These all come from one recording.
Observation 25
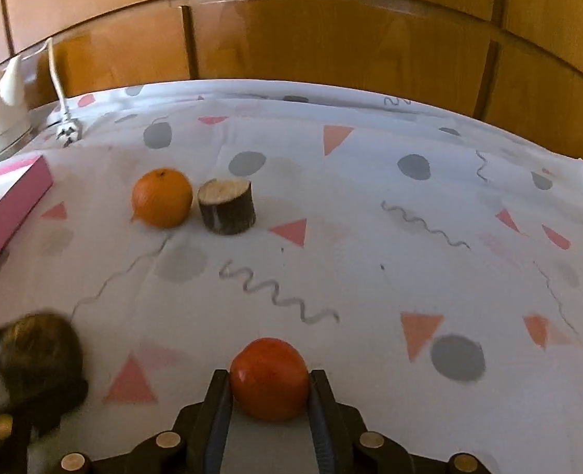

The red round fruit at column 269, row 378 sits ten centimetres from the camera.
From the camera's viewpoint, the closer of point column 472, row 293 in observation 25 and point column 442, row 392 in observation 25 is point column 442, row 392 in observation 25.
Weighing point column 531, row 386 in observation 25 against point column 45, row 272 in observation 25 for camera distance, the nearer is point column 531, row 386 in observation 25.
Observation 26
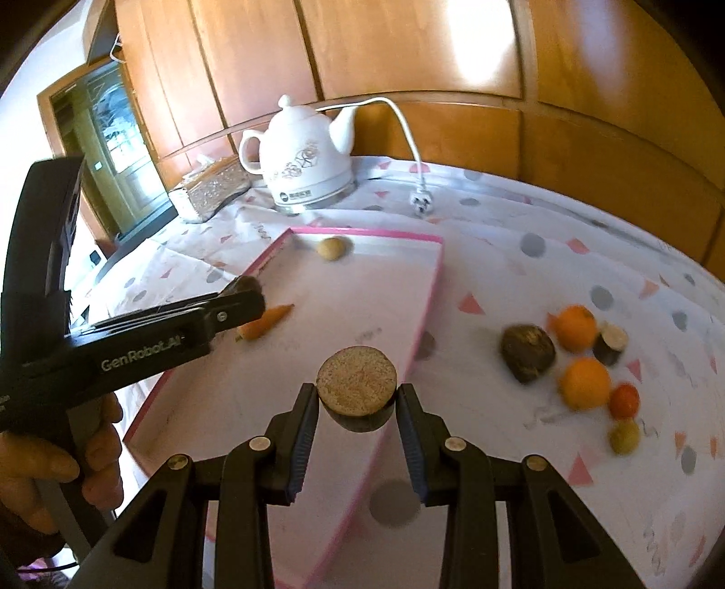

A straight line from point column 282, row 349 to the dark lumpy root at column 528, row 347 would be twenty centimetres long.
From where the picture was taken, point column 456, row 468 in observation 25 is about six centimetres away.
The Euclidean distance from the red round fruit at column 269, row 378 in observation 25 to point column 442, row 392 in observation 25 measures eight centimetres.
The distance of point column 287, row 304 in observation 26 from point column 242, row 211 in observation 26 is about thirty-two centimetres.
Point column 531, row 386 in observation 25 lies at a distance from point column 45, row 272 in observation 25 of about twenty-nine centimetres.
